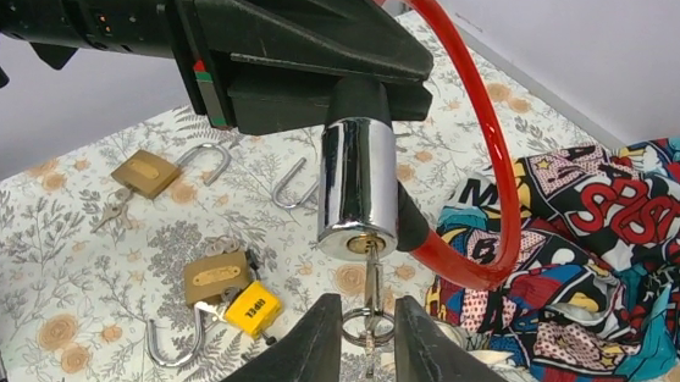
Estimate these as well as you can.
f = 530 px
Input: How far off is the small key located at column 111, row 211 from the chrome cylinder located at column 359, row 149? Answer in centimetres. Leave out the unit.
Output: 54.9
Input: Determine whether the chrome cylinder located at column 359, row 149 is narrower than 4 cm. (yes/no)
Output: Yes.
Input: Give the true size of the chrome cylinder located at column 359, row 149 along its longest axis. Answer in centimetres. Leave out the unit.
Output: 4.6
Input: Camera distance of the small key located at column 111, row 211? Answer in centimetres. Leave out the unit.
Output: 62.2
